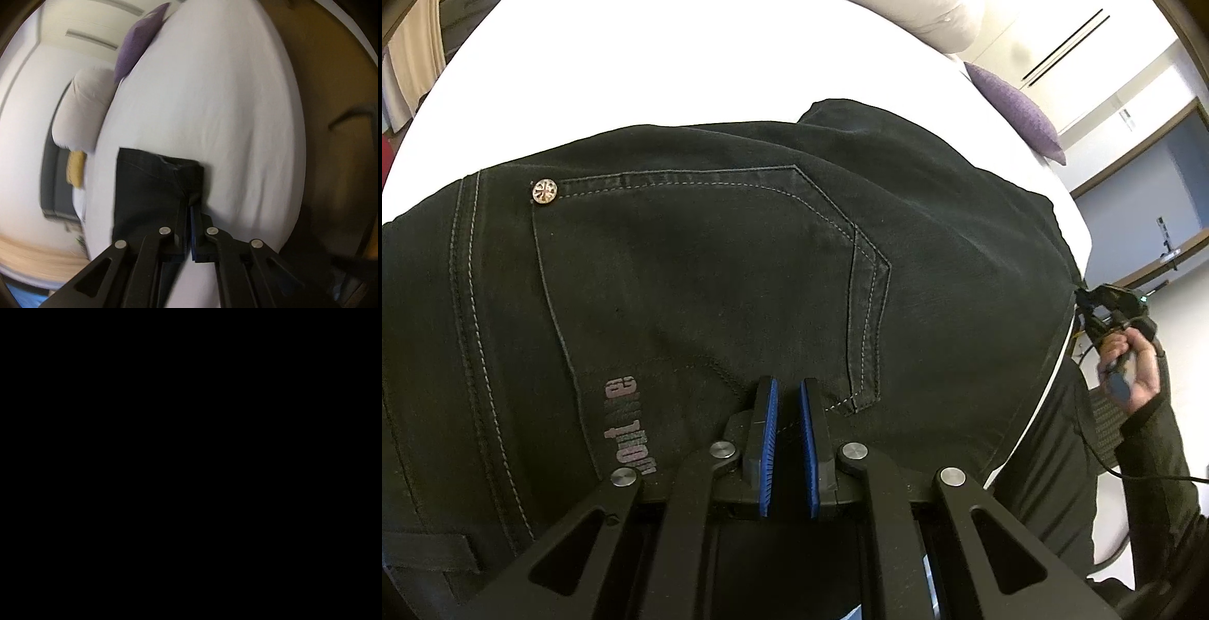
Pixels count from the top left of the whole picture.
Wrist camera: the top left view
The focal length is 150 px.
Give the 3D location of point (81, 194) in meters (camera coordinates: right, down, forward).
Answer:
(-1.108, 0.327, 1.154)

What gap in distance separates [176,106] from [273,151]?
128mm

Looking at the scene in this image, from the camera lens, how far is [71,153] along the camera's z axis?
3.929ft

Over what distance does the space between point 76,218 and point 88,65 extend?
2105 millimetres

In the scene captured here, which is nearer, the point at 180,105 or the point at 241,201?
the point at 241,201

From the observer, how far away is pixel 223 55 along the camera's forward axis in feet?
0.415

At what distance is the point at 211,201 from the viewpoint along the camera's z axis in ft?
0.356

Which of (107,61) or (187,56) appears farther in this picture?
(107,61)

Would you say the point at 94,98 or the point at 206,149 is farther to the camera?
the point at 94,98

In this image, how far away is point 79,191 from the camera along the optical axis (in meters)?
1.164

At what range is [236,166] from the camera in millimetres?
98

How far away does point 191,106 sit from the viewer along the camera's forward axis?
148 mm

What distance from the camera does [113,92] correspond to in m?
0.791

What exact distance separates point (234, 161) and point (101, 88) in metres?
0.975

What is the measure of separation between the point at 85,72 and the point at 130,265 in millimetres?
1055

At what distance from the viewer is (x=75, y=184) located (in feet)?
3.598

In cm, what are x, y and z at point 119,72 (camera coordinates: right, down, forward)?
(-32.8, -41.6, 52.1)

